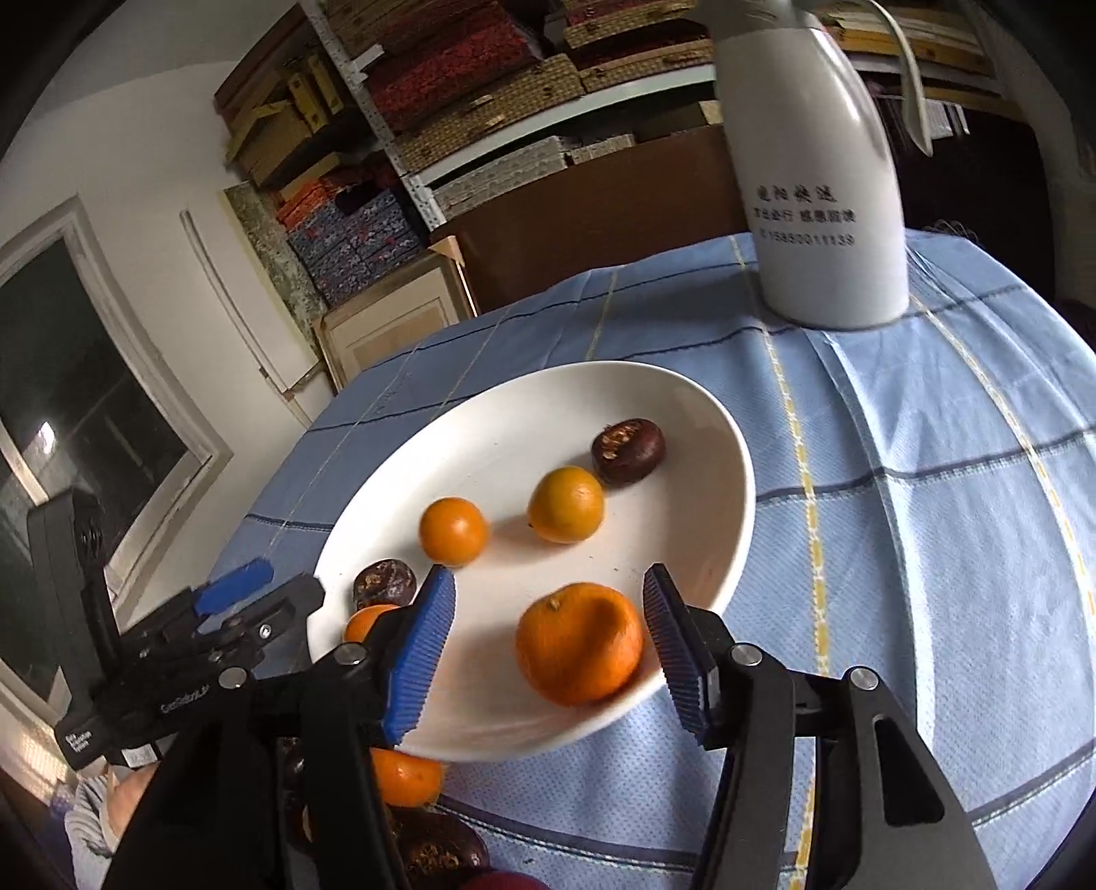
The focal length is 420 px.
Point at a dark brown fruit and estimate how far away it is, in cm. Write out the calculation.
Pixel: (625, 449)
Opposite edges: (593, 463), (663, 440)
Span in the image = √((663 − 593)² + (463 − 440)²) = 74 px
True span ≈ 3.9 cm
Distance = focal length × true span / span in the image = 420 × 3.9 / 74 = 22.1 cm
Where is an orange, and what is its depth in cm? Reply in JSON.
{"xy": [580, 638], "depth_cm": 12.8}
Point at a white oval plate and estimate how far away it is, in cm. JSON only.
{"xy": [488, 452], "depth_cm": 30.4}
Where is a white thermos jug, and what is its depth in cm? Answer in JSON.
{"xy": [808, 283], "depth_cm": 25.2}
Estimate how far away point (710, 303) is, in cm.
35.6
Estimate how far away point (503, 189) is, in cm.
99.4
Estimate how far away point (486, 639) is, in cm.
19.0
